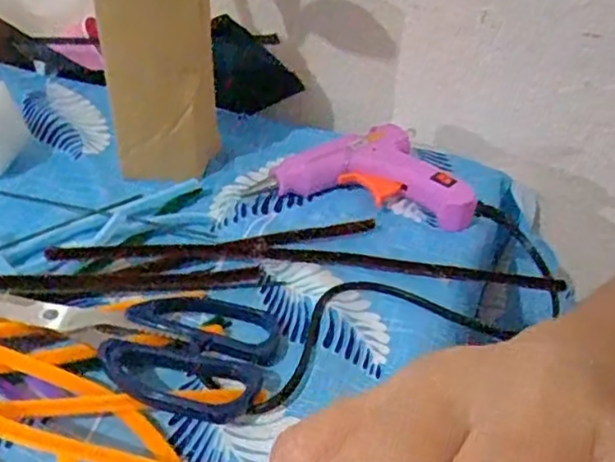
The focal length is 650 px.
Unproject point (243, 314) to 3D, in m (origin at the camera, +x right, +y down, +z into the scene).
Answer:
(-0.033, 0.043, 0.339)

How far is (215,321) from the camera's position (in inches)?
13.22

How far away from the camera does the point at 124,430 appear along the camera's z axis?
0.286 metres

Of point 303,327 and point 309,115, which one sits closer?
point 303,327

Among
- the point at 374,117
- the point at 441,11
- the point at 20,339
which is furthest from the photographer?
the point at 374,117

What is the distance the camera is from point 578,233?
49.2 cm

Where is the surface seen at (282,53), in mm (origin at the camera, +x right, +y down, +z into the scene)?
(-20, -142, 532)

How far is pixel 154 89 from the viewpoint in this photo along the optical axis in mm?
424

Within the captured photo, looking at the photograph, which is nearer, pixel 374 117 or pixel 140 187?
pixel 140 187

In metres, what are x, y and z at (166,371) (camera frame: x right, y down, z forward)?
(-0.066, 0.066, 0.305)

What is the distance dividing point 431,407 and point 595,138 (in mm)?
393

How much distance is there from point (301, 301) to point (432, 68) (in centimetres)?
23.2

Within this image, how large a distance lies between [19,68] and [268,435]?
1.562 feet

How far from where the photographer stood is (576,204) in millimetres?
486

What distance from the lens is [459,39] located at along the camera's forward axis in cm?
46.9

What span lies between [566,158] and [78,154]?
0.352m

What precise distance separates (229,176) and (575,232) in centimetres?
26.4

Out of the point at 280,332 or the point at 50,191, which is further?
the point at 50,191

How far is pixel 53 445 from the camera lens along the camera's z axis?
0.793ft

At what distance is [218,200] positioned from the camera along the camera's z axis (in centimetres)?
43.2

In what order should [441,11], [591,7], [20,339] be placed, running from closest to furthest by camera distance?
[20,339] → [591,7] → [441,11]

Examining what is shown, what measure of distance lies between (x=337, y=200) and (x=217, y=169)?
95 mm

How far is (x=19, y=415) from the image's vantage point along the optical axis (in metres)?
0.277
